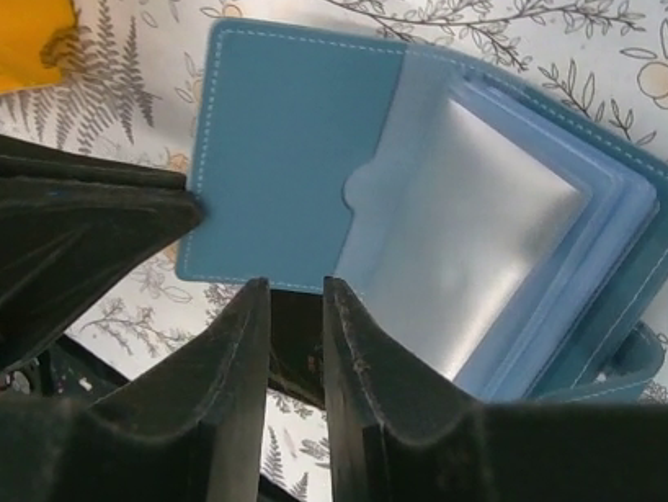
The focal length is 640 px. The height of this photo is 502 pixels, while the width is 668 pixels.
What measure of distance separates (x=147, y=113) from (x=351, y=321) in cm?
21.1

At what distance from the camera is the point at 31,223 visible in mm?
180

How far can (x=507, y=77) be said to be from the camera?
0.623 feet

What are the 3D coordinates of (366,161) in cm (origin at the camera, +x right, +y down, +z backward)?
(1.1, -3.0, -21.0)

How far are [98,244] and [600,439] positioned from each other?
186mm

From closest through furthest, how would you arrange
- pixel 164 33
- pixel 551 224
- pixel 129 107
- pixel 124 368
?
pixel 551 224, pixel 164 33, pixel 129 107, pixel 124 368

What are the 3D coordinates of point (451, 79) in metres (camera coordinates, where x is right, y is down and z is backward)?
(0.035, -0.051, -0.190)

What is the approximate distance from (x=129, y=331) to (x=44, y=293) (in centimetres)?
17.7

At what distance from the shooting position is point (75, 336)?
0.41 meters

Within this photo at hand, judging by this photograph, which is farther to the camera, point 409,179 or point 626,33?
point 409,179

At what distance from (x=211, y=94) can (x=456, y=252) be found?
0.09 metres

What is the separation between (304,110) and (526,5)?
7.1 centimetres

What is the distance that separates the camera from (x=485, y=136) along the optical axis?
6.98 inches

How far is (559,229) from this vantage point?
164 millimetres

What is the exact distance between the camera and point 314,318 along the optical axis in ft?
0.91

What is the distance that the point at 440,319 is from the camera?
0.19 m

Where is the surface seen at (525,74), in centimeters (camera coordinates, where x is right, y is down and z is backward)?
(5.7, -5.2, -18.9)

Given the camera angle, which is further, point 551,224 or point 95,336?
point 95,336

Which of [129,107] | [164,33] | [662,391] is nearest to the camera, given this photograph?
[662,391]

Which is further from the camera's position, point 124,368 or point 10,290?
point 124,368

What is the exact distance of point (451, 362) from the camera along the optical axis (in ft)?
0.63

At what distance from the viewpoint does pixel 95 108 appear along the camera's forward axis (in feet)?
1.02

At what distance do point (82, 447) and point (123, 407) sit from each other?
4.4 centimetres
